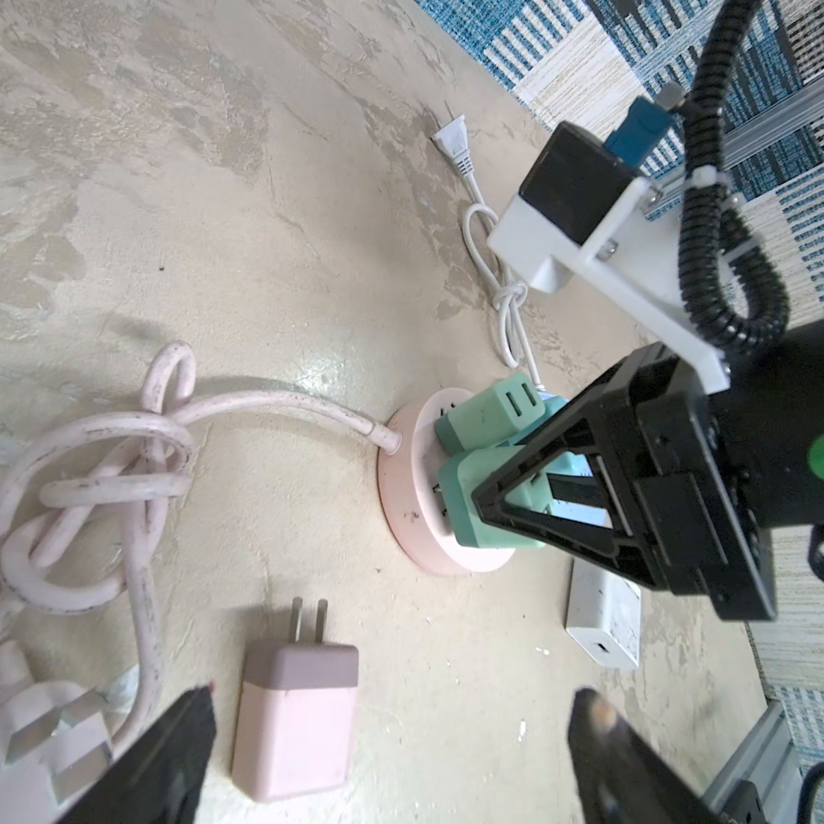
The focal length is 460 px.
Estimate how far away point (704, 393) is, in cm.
13.9
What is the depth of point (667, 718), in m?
0.401
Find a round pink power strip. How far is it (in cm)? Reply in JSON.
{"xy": [407, 470], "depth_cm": 24.2}
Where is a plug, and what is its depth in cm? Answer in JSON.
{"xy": [452, 135], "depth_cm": 39.5}
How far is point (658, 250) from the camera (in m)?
0.152
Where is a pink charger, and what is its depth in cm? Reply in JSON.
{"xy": [302, 679], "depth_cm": 17.3}
